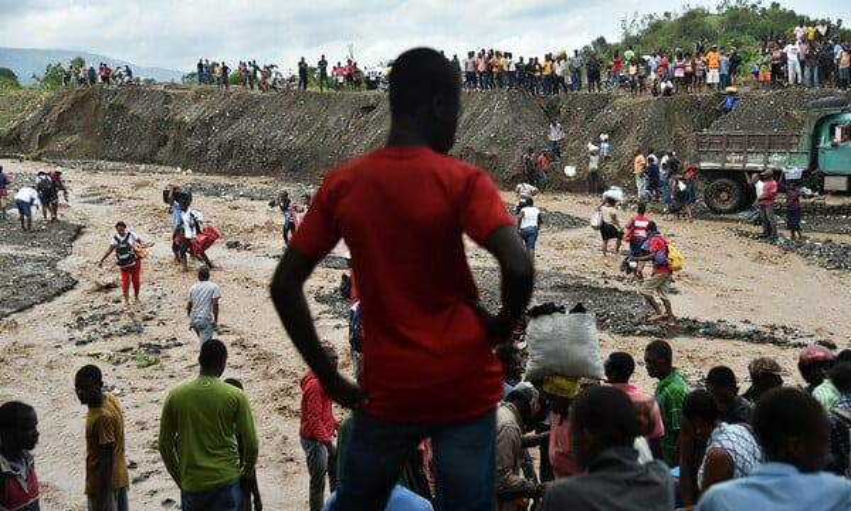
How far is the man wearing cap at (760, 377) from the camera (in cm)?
547.3
